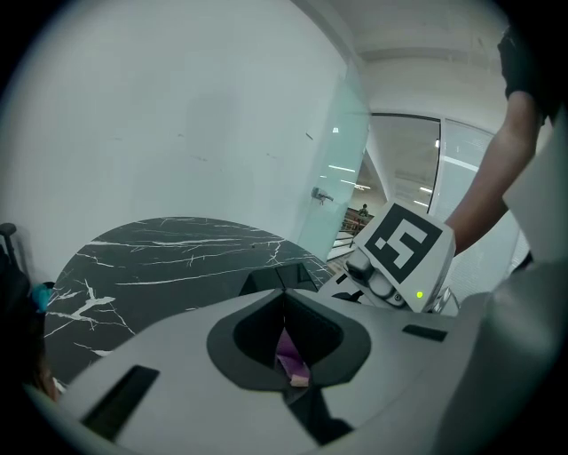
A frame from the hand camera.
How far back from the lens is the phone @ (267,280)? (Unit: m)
~0.203 meters
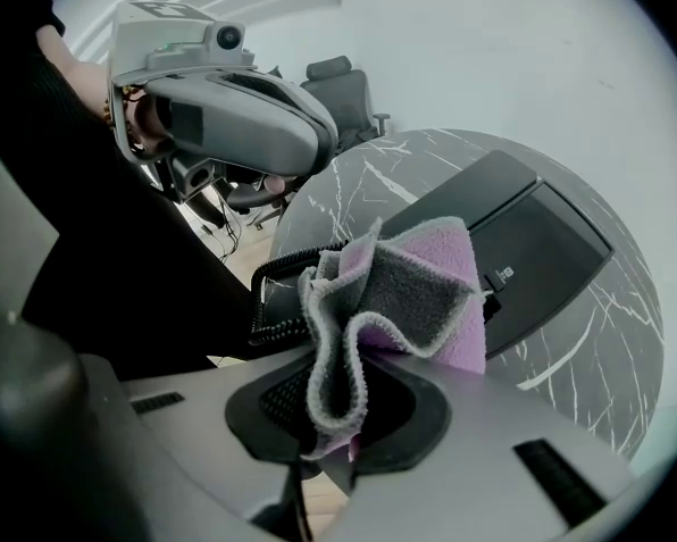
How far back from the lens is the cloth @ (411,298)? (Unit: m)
~0.097 meters
